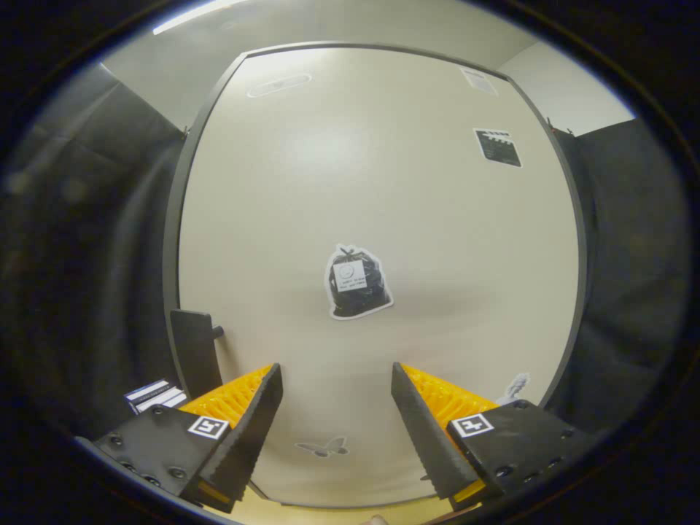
Input: How far away from the viewer does the point at column 347, row 155 sit? Roughly is fine. Write numbers in words.
Output: Nineteen centimetres.
Input: What depth would a depth sensor at the camera report for the point at column 350, row 187? Roughly is fine. Write numbers in words.
Output: Nineteen centimetres.
Input: What's the z-distance of the point at column 389, row 253 from the camera? Roughly is fine. Write numbers in words.
Output: Eighteen centimetres.
